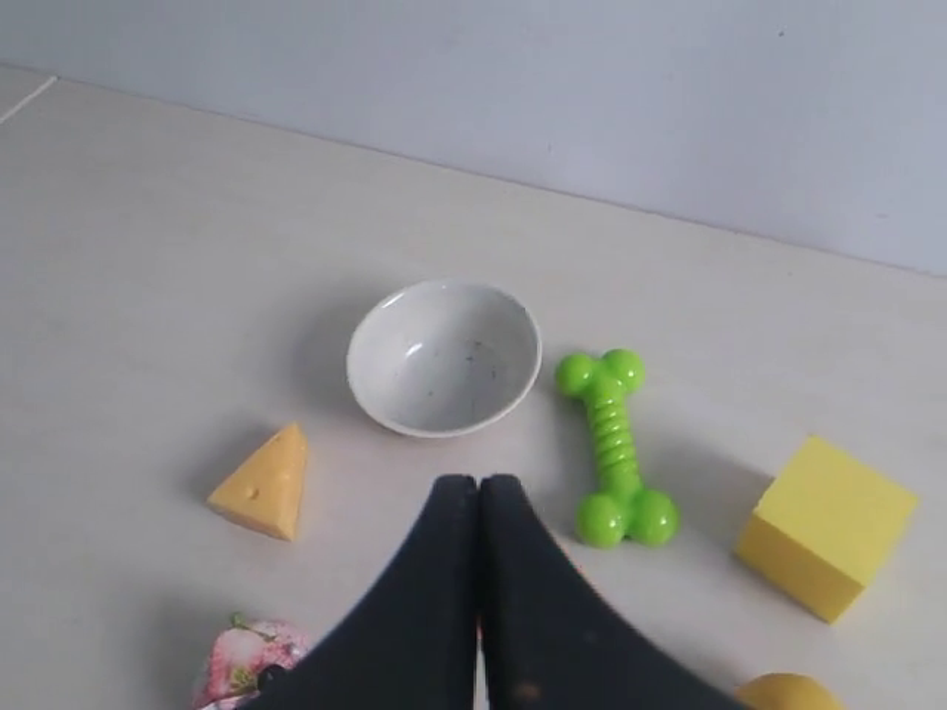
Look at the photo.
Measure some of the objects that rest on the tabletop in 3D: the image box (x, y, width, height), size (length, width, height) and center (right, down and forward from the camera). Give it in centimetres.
- yellow cube: [735, 436, 182, 187], [6.8, 6.0, 5.9], [18.8, 9.7, 40.6] cm
- orange cheese wedge: [207, 423, 101, 118], [6.7, 4.9, 3.5], [-11.9, 8.6, 46.3] cm
- white bowl: [346, 281, 196, 157], [12.2, 9.3, 5.3], [-1.9, 0.4, 50.0] cm

